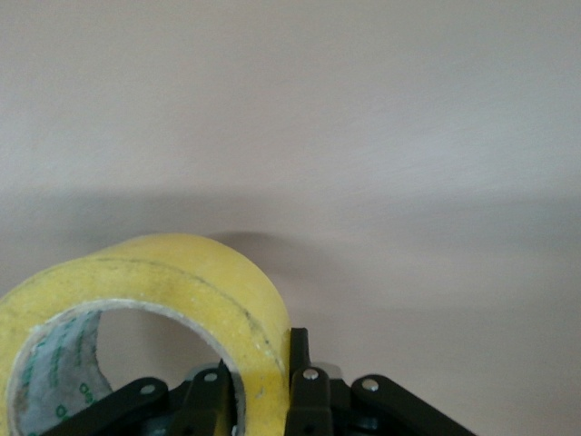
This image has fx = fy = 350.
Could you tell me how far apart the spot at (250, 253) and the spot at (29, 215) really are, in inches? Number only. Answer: 5.0
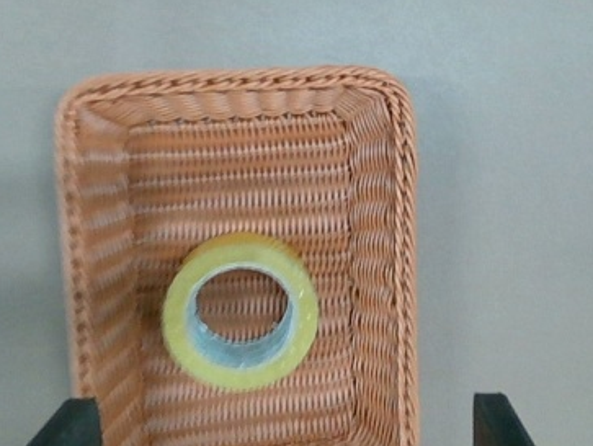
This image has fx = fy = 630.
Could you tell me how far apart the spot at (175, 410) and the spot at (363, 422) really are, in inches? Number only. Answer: 6.0
